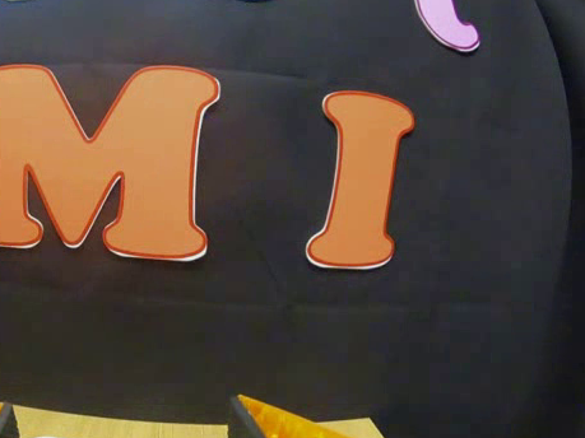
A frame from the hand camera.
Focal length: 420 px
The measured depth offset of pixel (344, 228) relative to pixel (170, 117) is twelve centimetres.
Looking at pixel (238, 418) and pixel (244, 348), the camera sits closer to pixel (238, 418).
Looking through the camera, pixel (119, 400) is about sixty-three centimetres away.
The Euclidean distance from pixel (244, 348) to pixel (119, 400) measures twenty-six centimetres.
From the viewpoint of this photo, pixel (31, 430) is fifty-three centimetres away.
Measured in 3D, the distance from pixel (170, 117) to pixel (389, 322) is fifty-five centimetres.
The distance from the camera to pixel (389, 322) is seventy-four centimetres.
